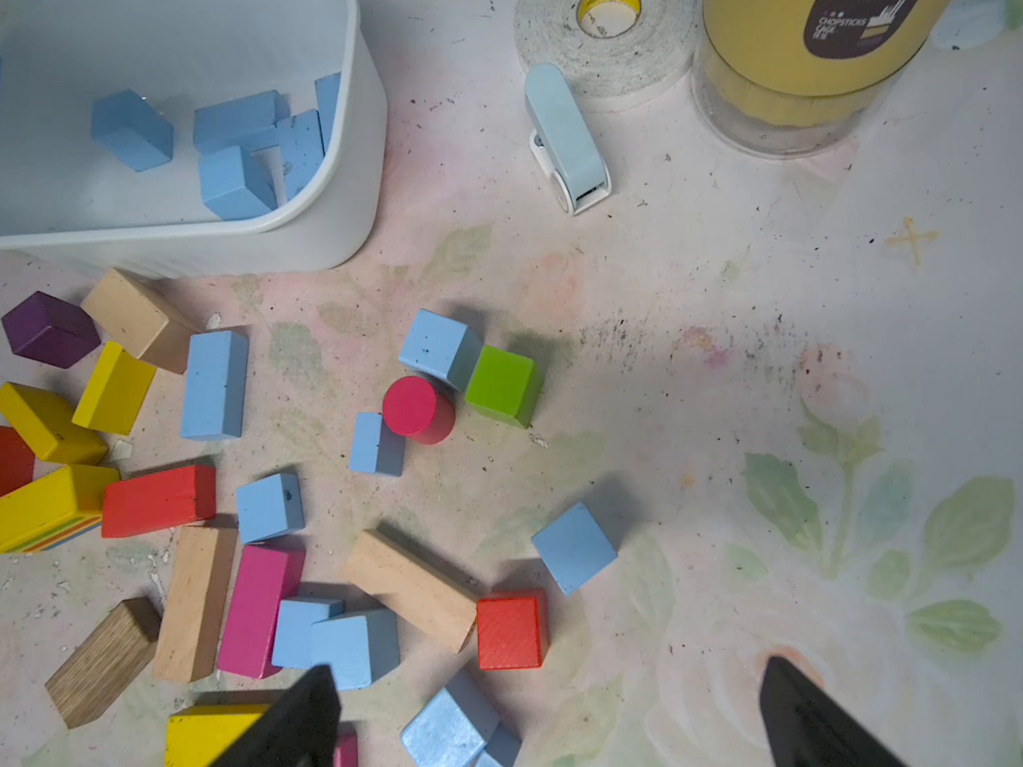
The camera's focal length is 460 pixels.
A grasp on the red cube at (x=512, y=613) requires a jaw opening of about 3.3 centimetres.
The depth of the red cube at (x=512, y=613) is 21.4 centimetres.
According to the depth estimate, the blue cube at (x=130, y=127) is 30.4 centimetres from the camera.
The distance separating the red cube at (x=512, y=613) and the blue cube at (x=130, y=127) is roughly 38.0 centimetres.
